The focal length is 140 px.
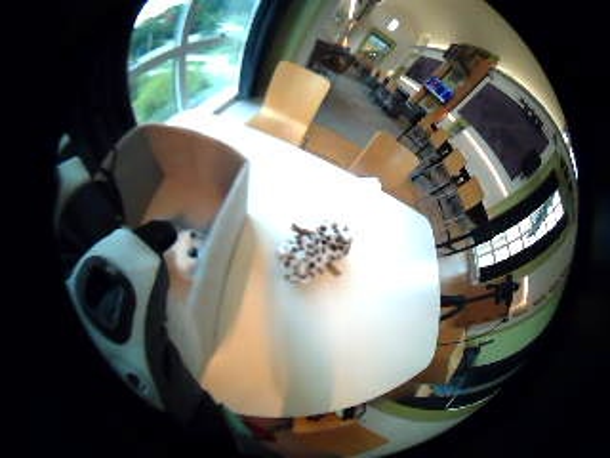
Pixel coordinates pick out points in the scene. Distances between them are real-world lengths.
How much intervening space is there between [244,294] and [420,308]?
0.58 metres

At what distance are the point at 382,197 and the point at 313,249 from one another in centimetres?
35.8

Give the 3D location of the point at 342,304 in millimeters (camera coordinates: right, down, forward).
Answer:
(72, 187, 287)

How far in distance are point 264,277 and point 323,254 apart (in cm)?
11.5

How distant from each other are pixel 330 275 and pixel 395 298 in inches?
9.59

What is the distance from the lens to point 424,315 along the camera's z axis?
1.266ft

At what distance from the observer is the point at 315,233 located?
24.6 centimetres

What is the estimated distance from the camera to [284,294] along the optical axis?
24.9 cm

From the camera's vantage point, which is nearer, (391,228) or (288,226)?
(288,226)

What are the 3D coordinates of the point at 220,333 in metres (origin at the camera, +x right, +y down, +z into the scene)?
(-0.155, 0.195, 0.179)

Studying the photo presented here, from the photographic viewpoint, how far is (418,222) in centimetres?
52.6

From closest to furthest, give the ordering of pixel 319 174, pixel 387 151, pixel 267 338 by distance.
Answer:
pixel 267 338 < pixel 319 174 < pixel 387 151

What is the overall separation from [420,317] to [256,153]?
75.2cm

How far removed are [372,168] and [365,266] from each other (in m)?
0.65

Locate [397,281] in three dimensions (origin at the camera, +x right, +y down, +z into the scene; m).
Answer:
(0.266, 0.187, 0.374)

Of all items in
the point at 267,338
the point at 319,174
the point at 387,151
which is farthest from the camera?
the point at 387,151

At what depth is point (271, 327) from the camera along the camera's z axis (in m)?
0.22

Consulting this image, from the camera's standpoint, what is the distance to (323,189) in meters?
0.36

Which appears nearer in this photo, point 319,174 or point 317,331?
point 317,331

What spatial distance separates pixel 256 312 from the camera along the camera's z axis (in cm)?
21.7

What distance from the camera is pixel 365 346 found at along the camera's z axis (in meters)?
0.27

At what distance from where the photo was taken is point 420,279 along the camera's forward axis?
42.4 cm

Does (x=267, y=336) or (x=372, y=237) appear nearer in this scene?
(x=267, y=336)
